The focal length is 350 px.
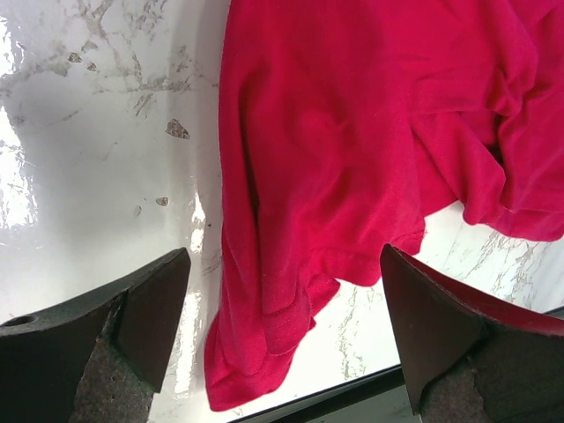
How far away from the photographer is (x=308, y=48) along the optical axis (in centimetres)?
14.1

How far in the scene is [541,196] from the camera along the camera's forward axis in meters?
0.289

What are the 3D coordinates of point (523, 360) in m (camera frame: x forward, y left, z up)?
(0.059, -0.041, -0.026)

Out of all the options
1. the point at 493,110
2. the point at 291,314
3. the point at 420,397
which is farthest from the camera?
the point at 493,110

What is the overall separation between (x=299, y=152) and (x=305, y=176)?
0.011 meters

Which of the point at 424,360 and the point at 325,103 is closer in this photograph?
the point at 424,360

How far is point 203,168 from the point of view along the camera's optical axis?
0.161 metres

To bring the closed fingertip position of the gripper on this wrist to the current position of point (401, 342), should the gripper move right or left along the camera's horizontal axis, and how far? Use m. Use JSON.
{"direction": "right", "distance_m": 0.042}

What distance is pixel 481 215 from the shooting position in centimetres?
24.7

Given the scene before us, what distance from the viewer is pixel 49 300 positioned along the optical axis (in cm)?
15.4

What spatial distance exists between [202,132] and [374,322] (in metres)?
0.219

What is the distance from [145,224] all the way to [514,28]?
21.7 centimetres

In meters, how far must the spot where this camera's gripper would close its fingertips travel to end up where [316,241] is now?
0.052

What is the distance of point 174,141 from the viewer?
0.150m

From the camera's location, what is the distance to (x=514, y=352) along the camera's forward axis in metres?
0.062

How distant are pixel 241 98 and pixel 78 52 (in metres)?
0.059

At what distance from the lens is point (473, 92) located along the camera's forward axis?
0.214m

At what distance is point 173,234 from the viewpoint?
6.66 inches

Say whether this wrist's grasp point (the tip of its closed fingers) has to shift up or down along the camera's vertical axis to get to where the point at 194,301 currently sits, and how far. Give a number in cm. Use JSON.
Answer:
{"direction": "down", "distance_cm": 3.1}

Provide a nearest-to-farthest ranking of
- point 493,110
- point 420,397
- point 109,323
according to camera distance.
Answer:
point 109,323, point 420,397, point 493,110

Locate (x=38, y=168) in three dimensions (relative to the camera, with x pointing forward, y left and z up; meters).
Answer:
(0.130, 0.095, 0.017)

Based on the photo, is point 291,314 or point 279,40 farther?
point 291,314

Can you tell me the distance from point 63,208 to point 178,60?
76 mm

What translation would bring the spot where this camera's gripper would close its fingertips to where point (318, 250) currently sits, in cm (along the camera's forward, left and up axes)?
(5.6, -2.0, -0.4)

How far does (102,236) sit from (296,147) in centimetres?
9.5

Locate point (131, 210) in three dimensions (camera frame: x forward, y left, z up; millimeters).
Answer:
(154, 69, 1)

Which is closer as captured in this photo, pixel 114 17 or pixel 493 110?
pixel 114 17
